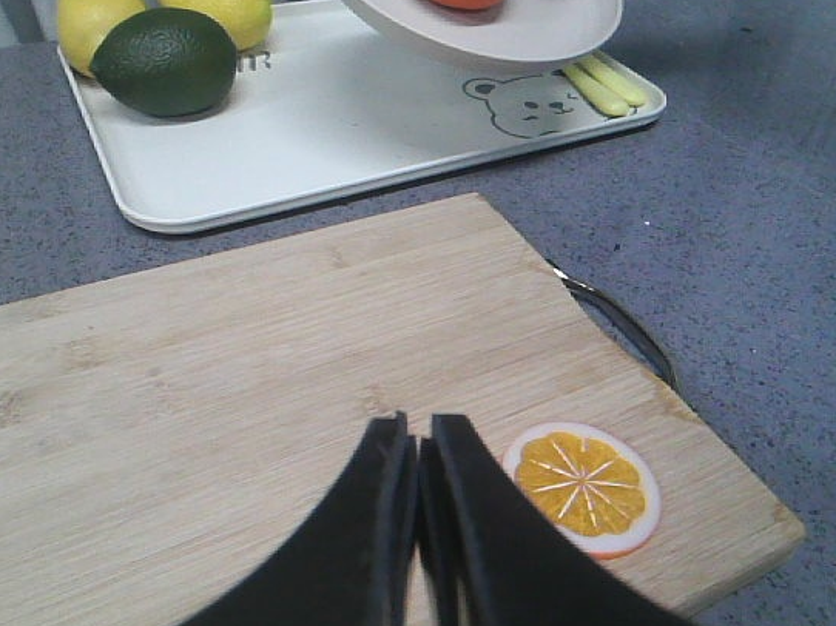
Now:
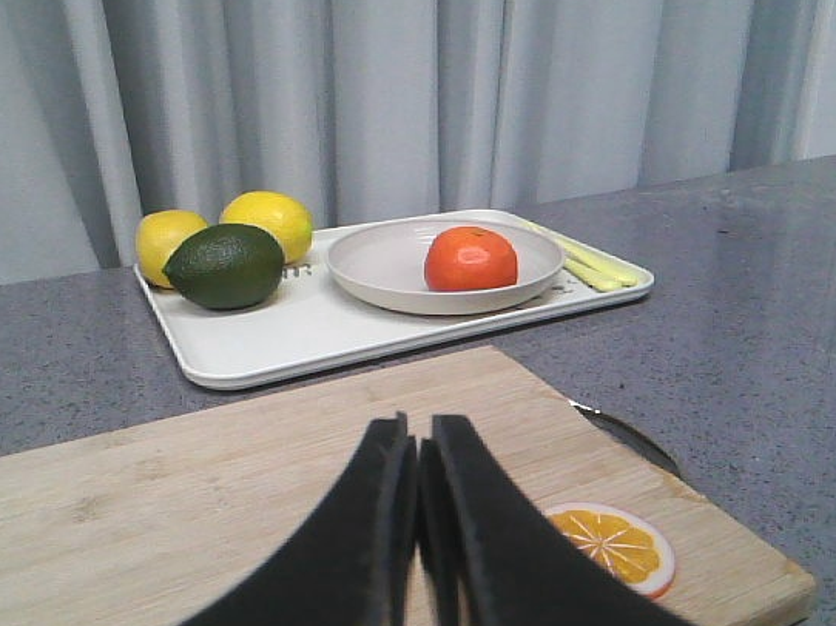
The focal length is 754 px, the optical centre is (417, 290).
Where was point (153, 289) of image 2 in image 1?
[81, 81]
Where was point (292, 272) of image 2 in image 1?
[248, 62]
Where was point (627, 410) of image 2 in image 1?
[620, 282]
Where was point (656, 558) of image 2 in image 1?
[641, 501]
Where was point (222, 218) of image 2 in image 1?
out of view
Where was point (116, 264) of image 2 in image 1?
[37, 37]
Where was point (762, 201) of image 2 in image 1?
out of view
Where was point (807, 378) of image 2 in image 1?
[819, 245]
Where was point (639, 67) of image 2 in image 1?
out of view
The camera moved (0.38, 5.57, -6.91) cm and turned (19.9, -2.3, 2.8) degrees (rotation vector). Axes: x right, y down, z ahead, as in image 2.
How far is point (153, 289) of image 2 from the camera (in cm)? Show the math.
Match in image 1: (81, 81)
Lens distortion: small
With the camera's turn undone = (81, 81) rotated by (-19.9, 2.3, -2.8) degrees = (123, 364)
Shift in y = 364 − 289 = 75 px
Pixels from centre = 364 − 290 = 74 px
Depth = (focal length × move down − pixels from centre × move ahead) / shift = (754 × 5.57 − 74 × (-6.91)) / 75 = (4199.78 − (-511.34)) / 75 = 4711.12 / 75 = 62.8 cm
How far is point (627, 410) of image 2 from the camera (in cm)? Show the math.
Match in image 1: (620, 282)
Lens distortion: small
With the camera's turn undone = (620, 282) rotated by (-19.9, 2.3, -2.8) degrees = (672, 544)
Shift in y = 544 − 410 = 134 px
Pixels from centre = 544 − 290 = 254 px
Depth = (focal length × move down − pixels from centre × move ahead) / shift = (754 × 5.57 − 254 × (-6.91)) / 134 = (4199.78 − (-1755.14)) / 134 = 5954.92 / 134 = 44.4 cm
